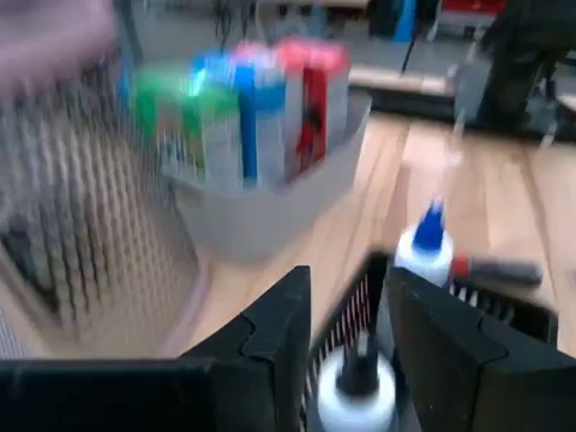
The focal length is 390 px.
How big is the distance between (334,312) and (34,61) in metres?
0.174

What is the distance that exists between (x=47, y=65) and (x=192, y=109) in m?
0.115

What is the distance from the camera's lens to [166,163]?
315mm

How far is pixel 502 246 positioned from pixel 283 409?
318 millimetres

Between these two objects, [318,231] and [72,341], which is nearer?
[72,341]

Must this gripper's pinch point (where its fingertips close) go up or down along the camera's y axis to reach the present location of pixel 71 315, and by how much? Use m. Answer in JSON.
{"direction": "down", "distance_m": 0.027}

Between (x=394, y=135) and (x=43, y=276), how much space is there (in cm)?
42.5

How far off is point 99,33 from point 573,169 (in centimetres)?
48.0

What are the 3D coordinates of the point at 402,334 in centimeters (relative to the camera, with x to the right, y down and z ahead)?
(2.8, 2.8, 9.1)

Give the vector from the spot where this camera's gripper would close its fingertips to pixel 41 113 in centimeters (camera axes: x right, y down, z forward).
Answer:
(-11.6, -6.1, 5.3)

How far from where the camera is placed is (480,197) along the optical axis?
386 mm

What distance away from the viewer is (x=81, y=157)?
0.602 ft

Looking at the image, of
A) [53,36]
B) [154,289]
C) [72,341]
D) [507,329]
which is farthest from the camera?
[154,289]

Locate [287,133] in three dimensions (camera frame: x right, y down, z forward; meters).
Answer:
(0.000, -0.072, 0.343)

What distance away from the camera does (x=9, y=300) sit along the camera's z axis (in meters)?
0.169

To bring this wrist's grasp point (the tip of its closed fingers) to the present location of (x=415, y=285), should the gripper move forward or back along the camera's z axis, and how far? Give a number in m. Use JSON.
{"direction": "back", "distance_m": 0.020}

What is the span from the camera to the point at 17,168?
15.6 centimetres

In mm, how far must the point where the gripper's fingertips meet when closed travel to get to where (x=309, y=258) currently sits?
218

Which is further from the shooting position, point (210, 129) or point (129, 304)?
point (210, 129)

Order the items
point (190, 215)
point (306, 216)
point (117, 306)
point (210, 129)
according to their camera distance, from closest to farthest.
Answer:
point (117, 306)
point (210, 129)
point (190, 215)
point (306, 216)

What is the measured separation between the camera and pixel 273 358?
6.1 cm

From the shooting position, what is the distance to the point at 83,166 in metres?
0.186

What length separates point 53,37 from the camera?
0.515 feet

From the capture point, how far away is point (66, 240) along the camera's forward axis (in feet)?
0.599

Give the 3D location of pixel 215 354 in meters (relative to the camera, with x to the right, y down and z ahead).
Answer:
(-0.011, 0.022, 0.061)

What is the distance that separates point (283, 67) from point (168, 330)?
0.670 feet

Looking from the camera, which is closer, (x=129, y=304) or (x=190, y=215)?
(x=129, y=304)
